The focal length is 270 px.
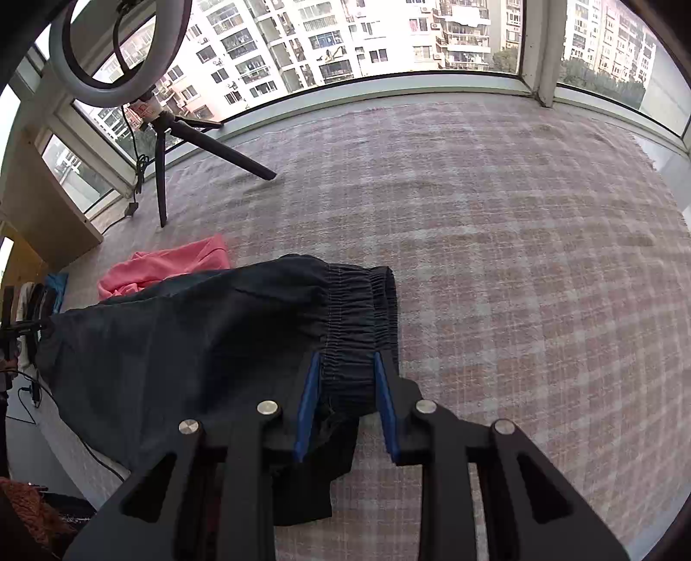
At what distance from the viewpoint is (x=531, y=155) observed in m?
0.233

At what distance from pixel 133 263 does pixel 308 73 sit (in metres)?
0.406

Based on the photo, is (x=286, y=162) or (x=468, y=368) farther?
(x=286, y=162)

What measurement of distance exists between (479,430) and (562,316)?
180 mm

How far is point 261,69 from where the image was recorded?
311mm

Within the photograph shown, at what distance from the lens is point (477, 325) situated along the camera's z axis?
19.9cm

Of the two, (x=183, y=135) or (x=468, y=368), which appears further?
(x=183, y=135)

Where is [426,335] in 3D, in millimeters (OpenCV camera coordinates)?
(64, 39, 206)

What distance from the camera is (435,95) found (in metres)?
0.306

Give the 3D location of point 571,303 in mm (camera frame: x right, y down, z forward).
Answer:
(198, 15, 173)

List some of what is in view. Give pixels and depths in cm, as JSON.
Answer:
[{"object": "trousers", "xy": [194, 337], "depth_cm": 17.3}, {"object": "tripod", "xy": [160, 172], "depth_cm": 30.8}, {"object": "elastic cuff", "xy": [350, 310], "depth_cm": 15.6}]

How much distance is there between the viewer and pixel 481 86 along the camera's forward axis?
298mm

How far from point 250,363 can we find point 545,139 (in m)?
0.417

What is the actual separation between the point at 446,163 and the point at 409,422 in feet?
0.893

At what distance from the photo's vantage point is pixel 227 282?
17.8 cm

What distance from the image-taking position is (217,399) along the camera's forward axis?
16.0 centimetres

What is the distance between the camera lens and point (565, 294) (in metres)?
0.180
